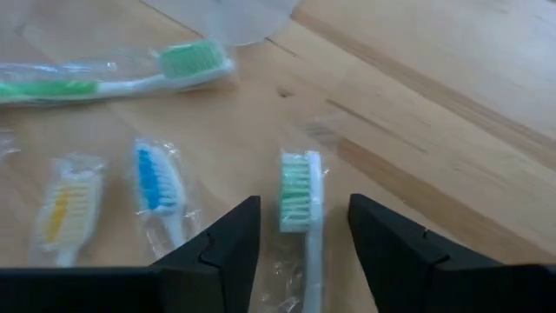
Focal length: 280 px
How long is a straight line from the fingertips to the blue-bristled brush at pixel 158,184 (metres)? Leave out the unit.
0.058
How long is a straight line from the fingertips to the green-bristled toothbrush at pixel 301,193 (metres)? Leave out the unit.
0.013
